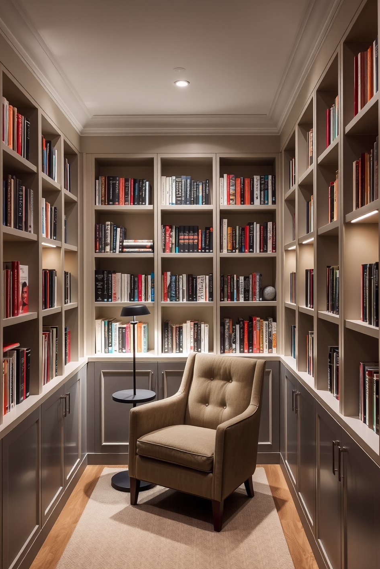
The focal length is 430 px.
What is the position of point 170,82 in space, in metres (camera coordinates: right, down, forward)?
(-0.13, -1.34, 2.85)

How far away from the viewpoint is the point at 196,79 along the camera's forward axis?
9.20 ft

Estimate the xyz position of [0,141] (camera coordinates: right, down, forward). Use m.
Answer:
(-0.85, -0.64, 1.94)

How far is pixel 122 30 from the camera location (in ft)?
7.32

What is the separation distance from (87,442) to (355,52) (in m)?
3.26

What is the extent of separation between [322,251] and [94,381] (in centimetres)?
213

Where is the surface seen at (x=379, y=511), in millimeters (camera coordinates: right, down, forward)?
(624, 748, 1414)

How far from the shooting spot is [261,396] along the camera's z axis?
289 cm

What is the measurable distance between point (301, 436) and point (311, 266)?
43.8 inches

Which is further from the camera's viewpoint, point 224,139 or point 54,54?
point 224,139

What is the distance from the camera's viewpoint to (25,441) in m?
2.17

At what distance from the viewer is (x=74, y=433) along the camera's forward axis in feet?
10.4

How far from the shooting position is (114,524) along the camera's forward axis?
8.67ft

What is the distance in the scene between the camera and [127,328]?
3622 millimetres

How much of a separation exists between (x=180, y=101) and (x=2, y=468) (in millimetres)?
2604

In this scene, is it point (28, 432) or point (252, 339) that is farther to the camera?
point (252, 339)

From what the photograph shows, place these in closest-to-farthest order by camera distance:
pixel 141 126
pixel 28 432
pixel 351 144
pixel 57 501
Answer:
pixel 351 144 → pixel 28 432 → pixel 57 501 → pixel 141 126

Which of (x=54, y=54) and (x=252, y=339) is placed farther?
(x=252, y=339)

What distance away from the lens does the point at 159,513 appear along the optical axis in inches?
109

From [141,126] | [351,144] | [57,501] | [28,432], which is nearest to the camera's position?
[351,144]

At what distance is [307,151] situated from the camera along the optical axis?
113 inches

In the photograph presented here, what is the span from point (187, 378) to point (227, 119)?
206 cm

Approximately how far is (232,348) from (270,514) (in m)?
1.28
